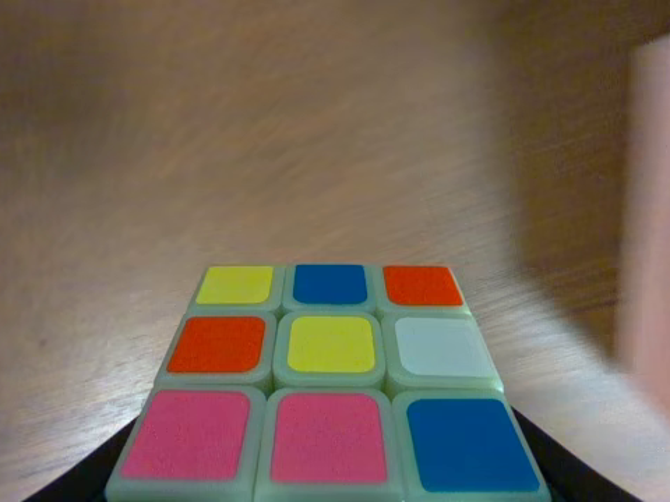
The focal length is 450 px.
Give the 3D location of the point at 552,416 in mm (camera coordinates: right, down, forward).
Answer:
(134, 103, 280)

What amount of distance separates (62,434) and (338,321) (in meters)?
0.24

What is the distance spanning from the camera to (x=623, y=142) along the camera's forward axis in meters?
0.21

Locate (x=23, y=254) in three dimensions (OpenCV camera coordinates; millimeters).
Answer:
(-143, 2, 205)

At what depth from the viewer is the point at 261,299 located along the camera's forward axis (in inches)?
3.46

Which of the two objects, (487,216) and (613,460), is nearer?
(487,216)

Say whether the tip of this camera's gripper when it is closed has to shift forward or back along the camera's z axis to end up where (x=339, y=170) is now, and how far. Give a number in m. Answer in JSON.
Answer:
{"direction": "forward", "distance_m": 0.109}

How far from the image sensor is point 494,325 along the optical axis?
0.25 m

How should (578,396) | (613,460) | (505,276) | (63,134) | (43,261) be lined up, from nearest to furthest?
(63,134)
(43,261)
(505,276)
(578,396)
(613,460)

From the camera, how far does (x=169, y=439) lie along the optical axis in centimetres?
6.2

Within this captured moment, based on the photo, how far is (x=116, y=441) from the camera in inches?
2.73

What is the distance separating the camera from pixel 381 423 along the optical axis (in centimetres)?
6.4

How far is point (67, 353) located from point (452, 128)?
0.22 metres

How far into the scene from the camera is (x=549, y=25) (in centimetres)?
18.9

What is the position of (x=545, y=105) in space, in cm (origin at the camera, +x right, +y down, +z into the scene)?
(9.4, -6.5, 20.2)

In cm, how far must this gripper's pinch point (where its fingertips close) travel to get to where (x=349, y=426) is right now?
3.4

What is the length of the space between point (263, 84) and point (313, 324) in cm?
13.7

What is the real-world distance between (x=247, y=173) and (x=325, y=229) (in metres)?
0.04

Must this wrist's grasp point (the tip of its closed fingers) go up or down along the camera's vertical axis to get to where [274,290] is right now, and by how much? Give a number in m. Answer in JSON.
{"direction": "up", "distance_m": 0.026}

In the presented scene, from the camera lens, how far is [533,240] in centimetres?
22.8

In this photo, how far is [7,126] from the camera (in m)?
0.18

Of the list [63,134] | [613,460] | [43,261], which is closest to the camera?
[63,134]

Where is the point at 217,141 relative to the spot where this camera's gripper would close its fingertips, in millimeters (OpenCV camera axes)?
(-49, -81, 99)

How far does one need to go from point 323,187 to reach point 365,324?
0.13 metres

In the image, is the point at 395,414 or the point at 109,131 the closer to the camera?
the point at 395,414

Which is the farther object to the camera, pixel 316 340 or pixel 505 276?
pixel 505 276

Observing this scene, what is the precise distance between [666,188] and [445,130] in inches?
4.69
